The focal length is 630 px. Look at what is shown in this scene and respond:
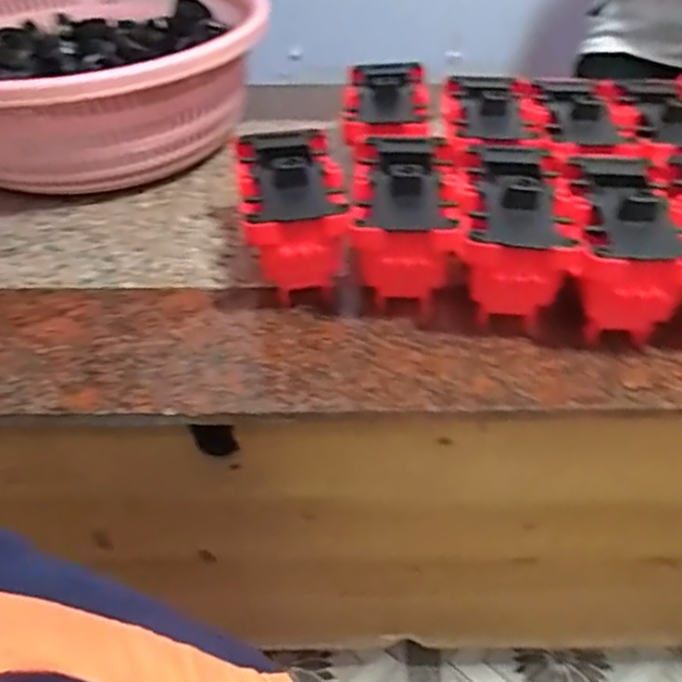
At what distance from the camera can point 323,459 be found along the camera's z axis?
22.80 inches

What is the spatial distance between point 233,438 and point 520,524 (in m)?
0.31

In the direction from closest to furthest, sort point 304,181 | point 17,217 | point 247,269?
point 304,181, point 247,269, point 17,217

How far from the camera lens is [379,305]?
0.50 metres

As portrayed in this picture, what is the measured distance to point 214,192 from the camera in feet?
2.15

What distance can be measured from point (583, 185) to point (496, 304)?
0.398 feet

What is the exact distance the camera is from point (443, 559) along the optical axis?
69.4 centimetres

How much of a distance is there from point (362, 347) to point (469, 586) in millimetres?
411

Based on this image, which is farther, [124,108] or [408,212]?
[124,108]

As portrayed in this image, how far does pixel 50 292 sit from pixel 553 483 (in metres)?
0.48

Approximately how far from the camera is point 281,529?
0.65 meters

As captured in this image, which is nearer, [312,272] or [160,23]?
[312,272]

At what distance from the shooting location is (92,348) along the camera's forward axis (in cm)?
47.7

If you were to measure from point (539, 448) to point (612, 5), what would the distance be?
0.86 m

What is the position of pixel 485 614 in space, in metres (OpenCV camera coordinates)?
(0.182, 0.345, 0.780)

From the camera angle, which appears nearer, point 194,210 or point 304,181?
point 304,181

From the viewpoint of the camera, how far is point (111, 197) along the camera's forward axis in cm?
63.7

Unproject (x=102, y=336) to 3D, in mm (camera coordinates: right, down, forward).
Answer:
(-181, -3, 489)

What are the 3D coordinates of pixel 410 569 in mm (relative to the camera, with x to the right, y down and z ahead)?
(80, 261, 712)

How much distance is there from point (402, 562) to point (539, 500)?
0.18 m

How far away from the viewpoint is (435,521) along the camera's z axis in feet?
2.12

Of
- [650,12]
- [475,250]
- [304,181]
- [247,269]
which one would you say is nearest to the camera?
[475,250]

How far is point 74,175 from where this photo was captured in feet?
1.94
